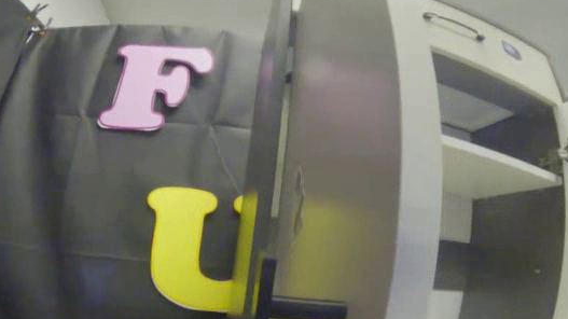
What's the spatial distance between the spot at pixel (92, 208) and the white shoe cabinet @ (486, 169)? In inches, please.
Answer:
14.1 inches
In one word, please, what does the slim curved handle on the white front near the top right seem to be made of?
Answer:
Metal
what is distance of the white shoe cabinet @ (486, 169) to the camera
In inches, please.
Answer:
8.7 inches
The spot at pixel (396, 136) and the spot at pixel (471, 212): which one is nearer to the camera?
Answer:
The spot at pixel (396, 136)
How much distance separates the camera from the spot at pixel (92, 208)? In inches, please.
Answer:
12.2 inches
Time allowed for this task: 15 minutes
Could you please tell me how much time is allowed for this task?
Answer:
15 minutes
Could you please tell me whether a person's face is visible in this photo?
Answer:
No, there is no face visible in this photo.
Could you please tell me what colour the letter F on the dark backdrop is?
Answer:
The letter F is pink.
